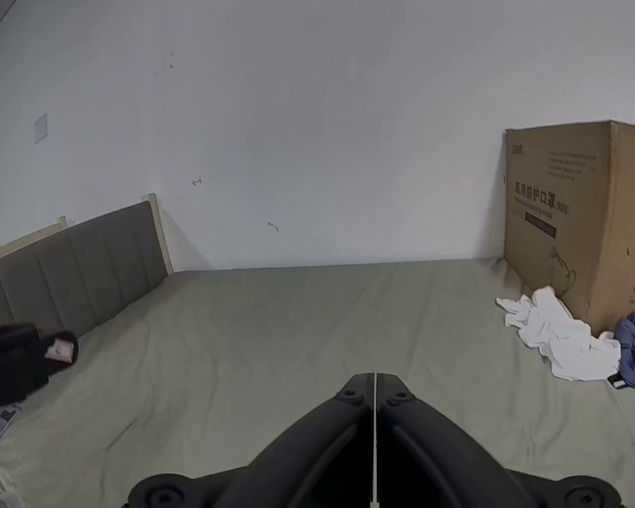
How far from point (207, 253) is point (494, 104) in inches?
53.14

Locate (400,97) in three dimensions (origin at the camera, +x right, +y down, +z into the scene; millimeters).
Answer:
(279, -565, 957)

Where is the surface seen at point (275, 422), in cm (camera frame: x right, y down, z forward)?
(-8.5, 29.4, 48.2)

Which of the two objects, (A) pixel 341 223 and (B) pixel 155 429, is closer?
(B) pixel 155 429

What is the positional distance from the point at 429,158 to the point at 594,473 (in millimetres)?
1037

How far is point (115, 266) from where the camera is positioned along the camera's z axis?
1059mm

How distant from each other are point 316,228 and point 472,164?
0.650m

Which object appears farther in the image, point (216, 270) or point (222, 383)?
point (216, 270)

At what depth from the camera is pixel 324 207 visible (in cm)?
116.2

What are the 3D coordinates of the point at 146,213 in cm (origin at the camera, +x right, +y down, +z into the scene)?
(-79.6, -18.1, 126.2)

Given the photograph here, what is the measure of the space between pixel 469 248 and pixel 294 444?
1.179 m

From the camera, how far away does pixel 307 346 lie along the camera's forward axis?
0.696 metres

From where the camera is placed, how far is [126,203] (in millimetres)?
1389

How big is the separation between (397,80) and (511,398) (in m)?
1.030

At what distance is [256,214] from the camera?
1.240 m

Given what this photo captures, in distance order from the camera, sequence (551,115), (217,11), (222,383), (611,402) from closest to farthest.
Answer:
(611,402) < (222,383) < (551,115) < (217,11)

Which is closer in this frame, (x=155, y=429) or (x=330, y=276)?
(x=155, y=429)

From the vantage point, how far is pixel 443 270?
0.999 metres

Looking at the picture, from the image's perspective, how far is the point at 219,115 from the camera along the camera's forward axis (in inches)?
44.69

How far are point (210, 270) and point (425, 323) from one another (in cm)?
98.9

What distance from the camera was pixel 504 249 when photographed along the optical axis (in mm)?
1040

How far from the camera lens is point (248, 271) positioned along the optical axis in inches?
50.00

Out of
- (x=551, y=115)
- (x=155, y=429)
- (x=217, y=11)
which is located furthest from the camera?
(x=217, y=11)
